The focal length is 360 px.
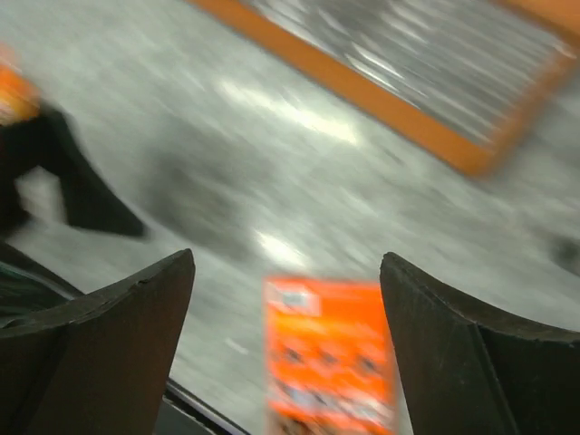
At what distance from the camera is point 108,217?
11.67 inches

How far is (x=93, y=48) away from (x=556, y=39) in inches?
16.15

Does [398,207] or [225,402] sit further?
[225,402]

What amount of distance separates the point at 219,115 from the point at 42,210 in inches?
9.69

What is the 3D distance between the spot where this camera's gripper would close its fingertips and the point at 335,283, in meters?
0.143

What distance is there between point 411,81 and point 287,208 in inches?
5.66

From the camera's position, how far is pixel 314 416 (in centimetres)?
29.3

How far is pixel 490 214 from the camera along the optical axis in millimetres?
267

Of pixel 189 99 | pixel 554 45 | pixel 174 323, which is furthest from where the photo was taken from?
pixel 189 99

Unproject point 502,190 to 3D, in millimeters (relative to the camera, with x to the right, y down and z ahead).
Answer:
(153, -19, 263)

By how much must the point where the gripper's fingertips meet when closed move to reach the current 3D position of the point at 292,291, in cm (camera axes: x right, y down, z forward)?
(0.2, 4.3, 14.2)

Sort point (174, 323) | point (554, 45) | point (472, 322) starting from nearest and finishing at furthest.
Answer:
point (472, 322), point (174, 323), point (554, 45)

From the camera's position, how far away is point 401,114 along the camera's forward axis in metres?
0.266

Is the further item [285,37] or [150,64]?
[150,64]

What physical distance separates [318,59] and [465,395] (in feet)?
0.842

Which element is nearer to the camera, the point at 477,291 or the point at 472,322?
the point at 472,322

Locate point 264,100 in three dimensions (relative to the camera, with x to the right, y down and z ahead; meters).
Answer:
(-0.029, -0.102, 0.313)

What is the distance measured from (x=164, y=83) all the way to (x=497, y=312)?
1.133 ft

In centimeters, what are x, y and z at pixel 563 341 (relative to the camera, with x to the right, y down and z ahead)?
(3.5, 1.6, 4.6)

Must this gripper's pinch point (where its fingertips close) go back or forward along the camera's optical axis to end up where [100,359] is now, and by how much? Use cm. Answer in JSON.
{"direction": "back", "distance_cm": 6.9}

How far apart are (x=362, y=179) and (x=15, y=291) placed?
0.250 metres

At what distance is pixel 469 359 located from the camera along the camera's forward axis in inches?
2.77

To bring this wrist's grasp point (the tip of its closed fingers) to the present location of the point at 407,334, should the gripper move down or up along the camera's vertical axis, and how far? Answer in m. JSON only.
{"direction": "down", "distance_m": 0.019}

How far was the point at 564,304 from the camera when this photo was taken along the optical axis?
25.7cm

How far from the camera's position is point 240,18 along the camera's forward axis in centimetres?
29.2

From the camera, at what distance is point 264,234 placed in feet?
1.056

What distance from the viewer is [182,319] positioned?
0.137 meters
